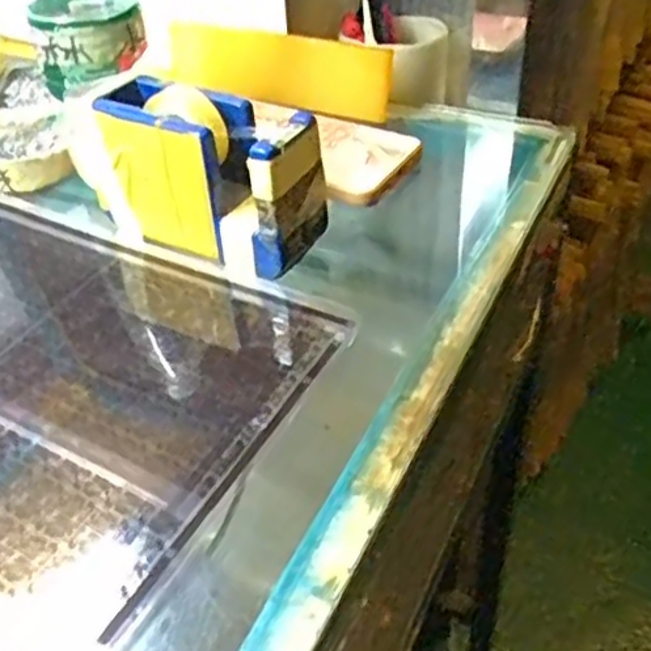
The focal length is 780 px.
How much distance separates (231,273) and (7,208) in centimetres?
16.4

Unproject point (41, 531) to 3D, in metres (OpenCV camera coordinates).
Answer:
(-0.111, 0.080, 0.302)

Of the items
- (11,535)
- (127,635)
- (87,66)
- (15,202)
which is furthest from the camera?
(15,202)

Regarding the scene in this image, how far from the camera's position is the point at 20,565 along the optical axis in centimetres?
29.1

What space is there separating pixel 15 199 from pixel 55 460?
0.227 meters

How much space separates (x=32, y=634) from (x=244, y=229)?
219 millimetres

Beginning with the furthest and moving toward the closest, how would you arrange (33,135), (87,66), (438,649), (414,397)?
(438,649) → (33,135) → (87,66) → (414,397)

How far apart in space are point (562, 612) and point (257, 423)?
894 mm

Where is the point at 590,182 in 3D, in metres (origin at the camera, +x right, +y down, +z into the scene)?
(0.318, -0.172, 0.940)

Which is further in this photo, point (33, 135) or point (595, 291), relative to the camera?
point (595, 291)

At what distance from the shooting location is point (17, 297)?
1.352 feet

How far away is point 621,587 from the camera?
3.614 feet

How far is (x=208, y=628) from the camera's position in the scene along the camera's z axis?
0.274m

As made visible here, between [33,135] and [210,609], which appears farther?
[33,135]

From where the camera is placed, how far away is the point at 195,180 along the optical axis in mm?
400

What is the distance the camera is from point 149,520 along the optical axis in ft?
0.998

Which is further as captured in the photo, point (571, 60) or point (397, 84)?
point (571, 60)

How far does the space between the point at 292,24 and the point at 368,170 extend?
0.160m

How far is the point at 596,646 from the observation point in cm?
105.3

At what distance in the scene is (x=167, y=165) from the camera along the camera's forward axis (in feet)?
1.326

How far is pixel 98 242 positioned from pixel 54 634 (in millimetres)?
243

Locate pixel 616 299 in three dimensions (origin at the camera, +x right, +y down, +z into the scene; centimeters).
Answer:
(41.9, -3.8, 113.1)

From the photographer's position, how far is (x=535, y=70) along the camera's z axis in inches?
29.33
